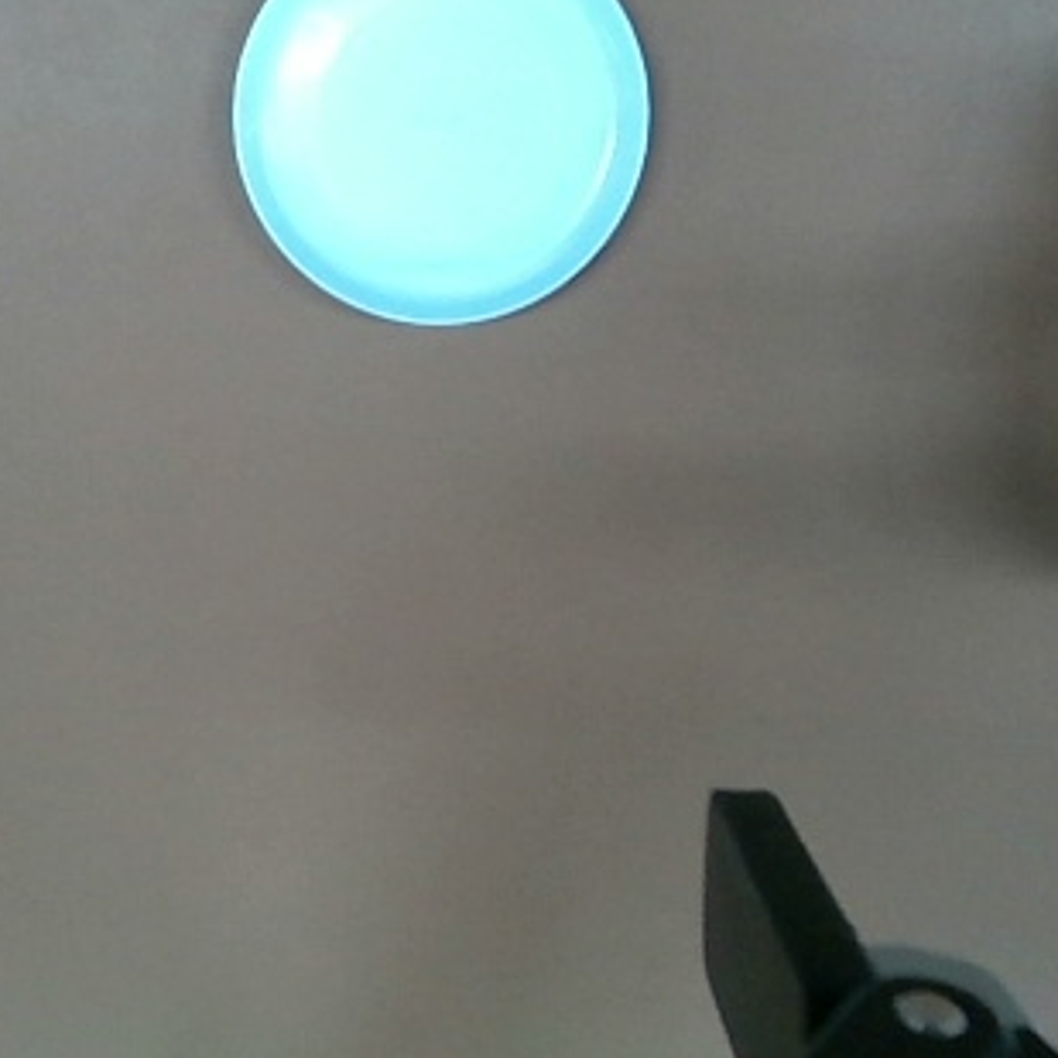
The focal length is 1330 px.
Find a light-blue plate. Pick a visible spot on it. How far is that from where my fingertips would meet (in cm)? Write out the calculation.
Where the fingertips would meet: at (314, 865), depth ≈ 16.4 cm
Light-blue plate: at (443, 107), depth ≈ 60.4 cm
Ahead = object depth − fingertip depth = 60.4 − 16.4 = 44.0 cm
Right of the fingertips ≈ 3.1 cm
Down from the fingertips ≈ -17.8 cm
Distance = √(ahead² + right² + down²) = √(44.0² + 3.1² + (-17.8)²) = 47.6 cm
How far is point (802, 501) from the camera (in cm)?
63.6
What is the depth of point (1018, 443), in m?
0.626
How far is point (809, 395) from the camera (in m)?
0.626
